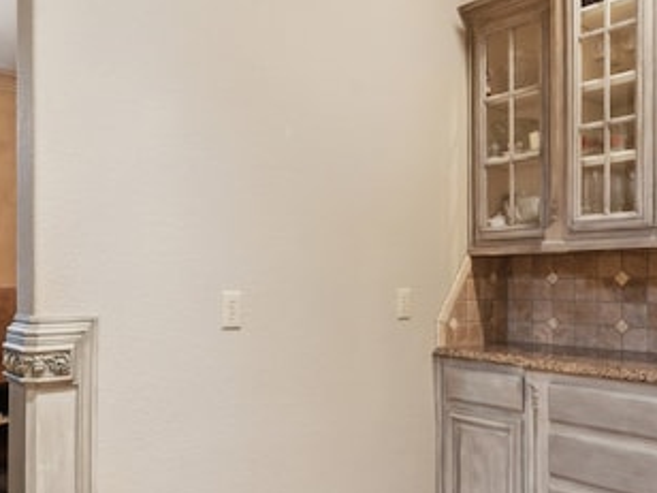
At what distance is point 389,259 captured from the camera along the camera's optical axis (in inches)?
115

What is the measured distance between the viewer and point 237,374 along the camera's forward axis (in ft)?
7.85

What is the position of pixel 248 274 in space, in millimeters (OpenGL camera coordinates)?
(-288, -98, -2434)

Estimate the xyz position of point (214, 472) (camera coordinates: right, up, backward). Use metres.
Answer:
(-0.39, -0.76, -2.32)

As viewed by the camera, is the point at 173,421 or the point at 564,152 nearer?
the point at 173,421

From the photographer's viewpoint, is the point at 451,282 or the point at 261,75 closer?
the point at 261,75

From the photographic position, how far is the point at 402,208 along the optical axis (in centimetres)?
298

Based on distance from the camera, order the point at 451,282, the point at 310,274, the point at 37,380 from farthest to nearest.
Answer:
1. the point at 451,282
2. the point at 310,274
3. the point at 37,380

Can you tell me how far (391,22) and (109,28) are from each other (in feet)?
4.32

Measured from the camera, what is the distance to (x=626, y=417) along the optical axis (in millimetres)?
2468

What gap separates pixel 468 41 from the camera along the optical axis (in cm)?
330

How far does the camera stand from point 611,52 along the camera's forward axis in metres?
2.75

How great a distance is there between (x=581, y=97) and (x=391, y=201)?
0.84 metres

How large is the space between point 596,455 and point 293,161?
1.51m

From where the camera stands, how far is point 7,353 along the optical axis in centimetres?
192

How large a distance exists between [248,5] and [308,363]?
1.33 metres

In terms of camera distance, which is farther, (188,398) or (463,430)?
(463,430)

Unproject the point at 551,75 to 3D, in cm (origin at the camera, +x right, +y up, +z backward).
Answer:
(91, 70, -295)

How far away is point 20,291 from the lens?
196cm

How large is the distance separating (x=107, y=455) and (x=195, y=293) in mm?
575

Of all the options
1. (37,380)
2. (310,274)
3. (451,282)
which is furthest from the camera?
(451,282)

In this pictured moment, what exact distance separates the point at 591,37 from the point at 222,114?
4.89 feet

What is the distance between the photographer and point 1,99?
5602 millimetres
